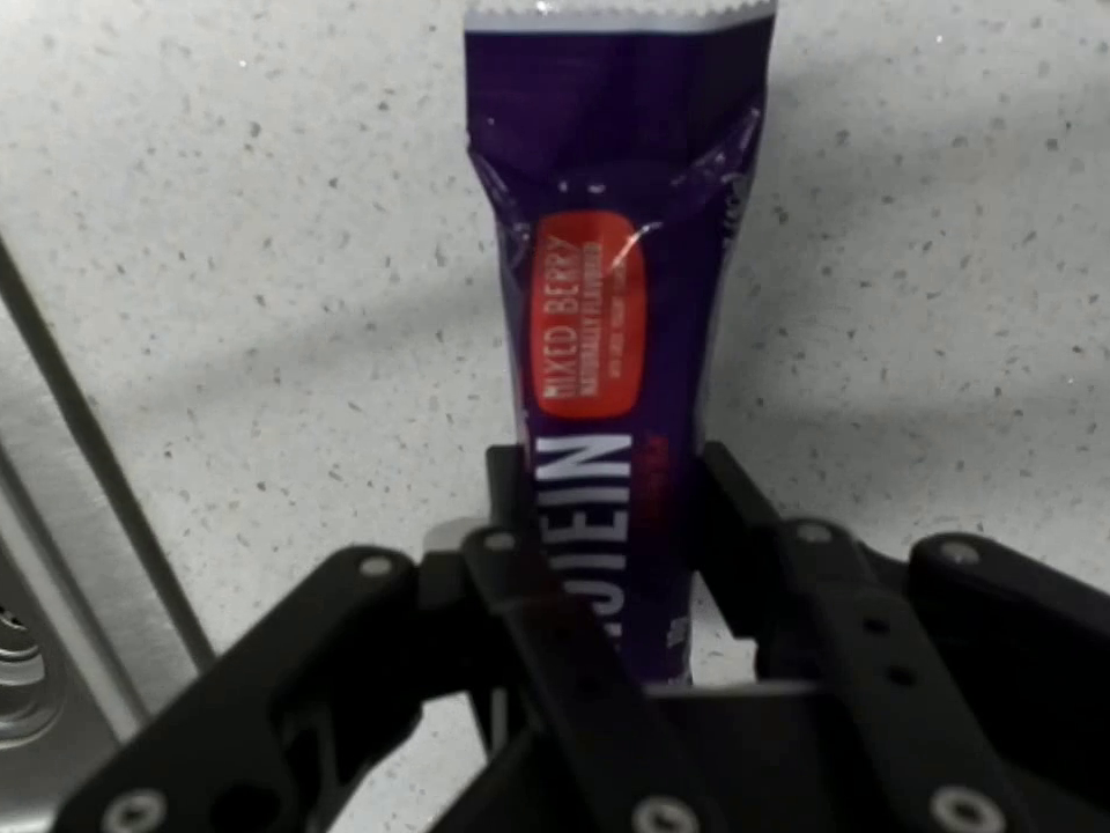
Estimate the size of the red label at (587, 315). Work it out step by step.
Physical size ≈ 3.5 cm
Opposite edges: (587, 211), (587, 419)
Size in the image = 419 - 211 = 208 px
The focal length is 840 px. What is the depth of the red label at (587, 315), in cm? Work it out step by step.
Distance = focal length × physical size / size in the image = 840 × 3.5 / 208 = 14.1 cm
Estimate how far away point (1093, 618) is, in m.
0.104
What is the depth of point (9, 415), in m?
0.232
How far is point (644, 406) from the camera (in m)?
0.143
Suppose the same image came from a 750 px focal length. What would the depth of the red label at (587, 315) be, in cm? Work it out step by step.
Distance = focal length × physical size / size in the image = 750 × 3.5 / 208 = 12.6 cm
